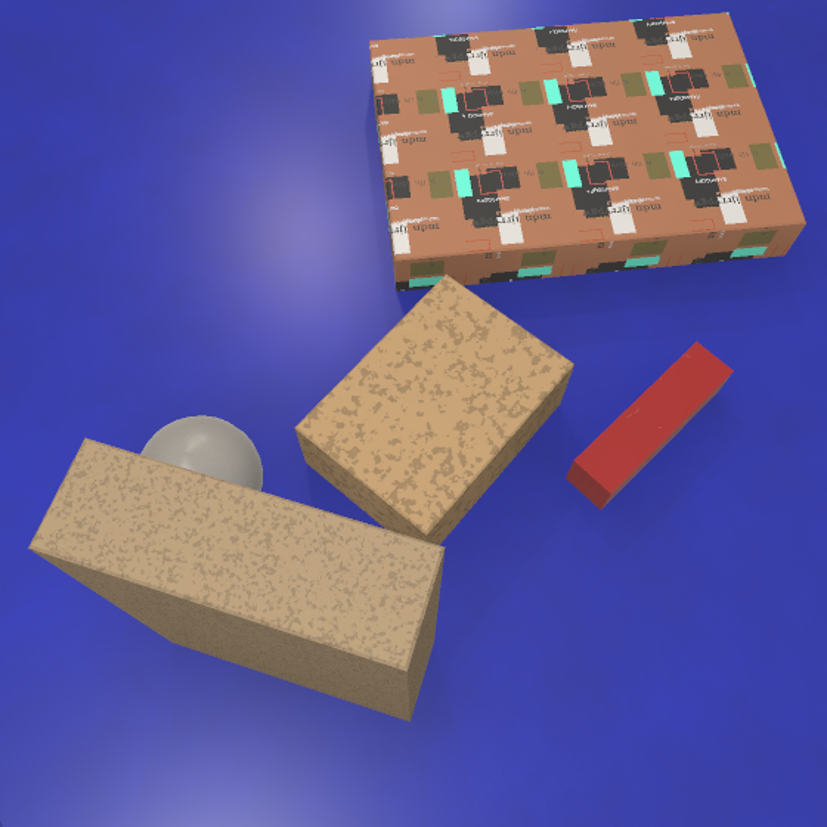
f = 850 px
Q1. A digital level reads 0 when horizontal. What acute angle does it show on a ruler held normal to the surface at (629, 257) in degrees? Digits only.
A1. 0

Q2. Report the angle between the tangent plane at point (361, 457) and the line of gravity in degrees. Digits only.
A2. 90

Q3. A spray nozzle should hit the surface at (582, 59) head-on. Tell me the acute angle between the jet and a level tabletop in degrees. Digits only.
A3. 90

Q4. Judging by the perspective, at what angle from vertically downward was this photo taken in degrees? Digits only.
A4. 25

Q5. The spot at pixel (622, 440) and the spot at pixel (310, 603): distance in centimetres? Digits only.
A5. 18

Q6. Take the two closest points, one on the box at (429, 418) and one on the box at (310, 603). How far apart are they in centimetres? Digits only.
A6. 3

